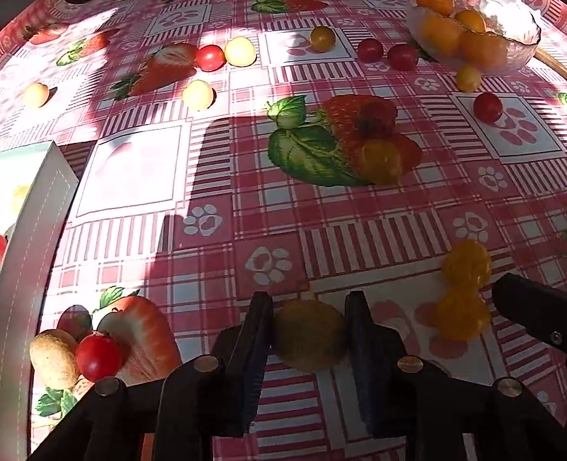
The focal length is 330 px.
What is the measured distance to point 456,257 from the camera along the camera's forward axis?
118 millimetres

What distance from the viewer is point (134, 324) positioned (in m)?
0.129

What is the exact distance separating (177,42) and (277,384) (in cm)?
29.5

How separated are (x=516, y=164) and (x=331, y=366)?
0.160m

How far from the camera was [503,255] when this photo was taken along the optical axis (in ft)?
0.431

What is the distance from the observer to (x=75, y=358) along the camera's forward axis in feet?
0.353

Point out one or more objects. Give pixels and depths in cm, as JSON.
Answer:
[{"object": "white tray", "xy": [32, 215], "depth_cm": 13.2}, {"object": "longan", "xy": [53, 358], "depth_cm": 10.1}, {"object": "brown-green kiwi", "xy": [310, 336], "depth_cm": 10.1}, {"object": "red tomato", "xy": [97, 355], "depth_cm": 10.7}]

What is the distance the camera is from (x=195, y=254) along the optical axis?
14.5 cm

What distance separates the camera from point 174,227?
154 millimetres

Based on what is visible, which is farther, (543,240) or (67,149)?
(67,149)

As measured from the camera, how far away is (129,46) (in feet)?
0.925

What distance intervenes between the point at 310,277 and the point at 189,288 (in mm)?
52

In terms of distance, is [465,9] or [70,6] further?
[70,6]

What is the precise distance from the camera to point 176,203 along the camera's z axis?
162 millimetres

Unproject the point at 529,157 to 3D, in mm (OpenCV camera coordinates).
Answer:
(155, -45, 164)

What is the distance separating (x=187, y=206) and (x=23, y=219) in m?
0.087

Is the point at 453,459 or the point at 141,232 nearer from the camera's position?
the point at 453,459

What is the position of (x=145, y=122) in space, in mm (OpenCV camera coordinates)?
(-94, -71, 201)
